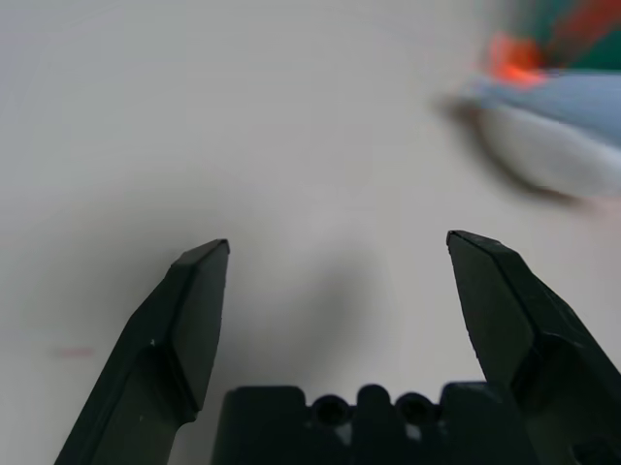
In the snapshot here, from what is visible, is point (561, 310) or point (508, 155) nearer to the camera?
point (561, 310)

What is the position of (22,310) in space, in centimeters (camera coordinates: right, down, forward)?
(-11.3, 3.0, 15.0)

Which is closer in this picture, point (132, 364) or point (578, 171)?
point (132, 364)

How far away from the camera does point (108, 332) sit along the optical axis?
0.510 feet

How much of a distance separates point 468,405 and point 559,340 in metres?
0.025

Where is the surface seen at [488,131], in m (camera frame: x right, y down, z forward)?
(0.113, -0.066, 0.244)

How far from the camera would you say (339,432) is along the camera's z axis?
0.061 m

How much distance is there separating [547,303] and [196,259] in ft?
0.276

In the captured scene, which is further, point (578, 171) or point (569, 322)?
point (578, 171)

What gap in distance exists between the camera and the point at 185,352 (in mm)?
84

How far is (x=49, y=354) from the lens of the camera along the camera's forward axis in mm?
148

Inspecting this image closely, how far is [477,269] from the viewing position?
103 millimetres

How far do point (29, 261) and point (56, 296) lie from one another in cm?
1.9

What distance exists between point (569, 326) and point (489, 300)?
21mm

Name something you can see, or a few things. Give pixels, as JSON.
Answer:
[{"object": "plush toy", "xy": [559, 126]}]

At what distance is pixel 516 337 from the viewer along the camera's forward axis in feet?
0.266

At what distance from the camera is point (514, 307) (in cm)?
8.3

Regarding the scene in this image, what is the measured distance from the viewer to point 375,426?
61mm
